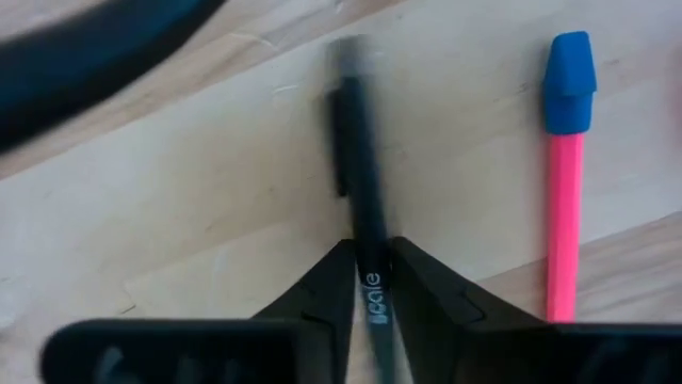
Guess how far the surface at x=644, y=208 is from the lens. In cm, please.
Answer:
10.6 cm
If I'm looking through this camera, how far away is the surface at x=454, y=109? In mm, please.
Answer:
98 mm
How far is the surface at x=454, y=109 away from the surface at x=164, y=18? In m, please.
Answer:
0.083 m
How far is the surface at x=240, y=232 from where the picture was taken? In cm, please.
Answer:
11.0 cm
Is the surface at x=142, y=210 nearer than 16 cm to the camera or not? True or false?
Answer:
true
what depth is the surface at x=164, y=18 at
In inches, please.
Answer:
3.6 in
